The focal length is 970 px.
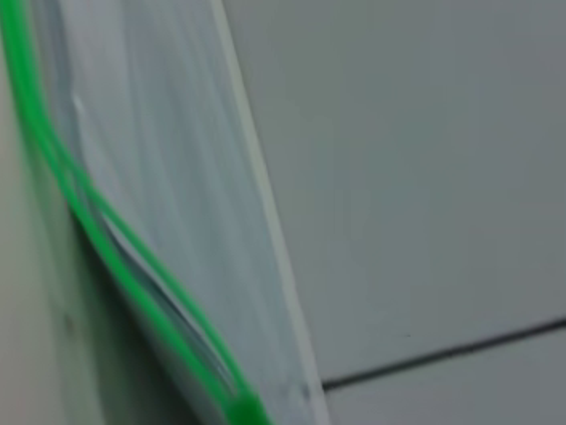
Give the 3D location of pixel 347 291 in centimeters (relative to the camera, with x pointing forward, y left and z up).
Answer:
(46.1, -3.0, -3.7)

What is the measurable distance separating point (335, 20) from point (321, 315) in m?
0.15

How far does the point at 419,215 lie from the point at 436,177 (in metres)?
0.02

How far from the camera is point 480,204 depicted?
45.5 cm

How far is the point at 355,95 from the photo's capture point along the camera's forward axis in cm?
47.7

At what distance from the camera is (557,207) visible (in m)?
0.45

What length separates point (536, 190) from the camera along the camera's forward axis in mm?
451

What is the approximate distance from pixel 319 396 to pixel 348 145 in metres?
0.12

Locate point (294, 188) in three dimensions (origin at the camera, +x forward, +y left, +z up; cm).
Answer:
(47.6, -0.6, 1.2)

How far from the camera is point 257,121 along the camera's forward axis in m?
0.49

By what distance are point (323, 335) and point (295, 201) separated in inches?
2.61

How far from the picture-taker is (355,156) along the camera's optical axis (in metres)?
0.47

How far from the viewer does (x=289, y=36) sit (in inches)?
19.30

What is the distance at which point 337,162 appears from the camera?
0.47m
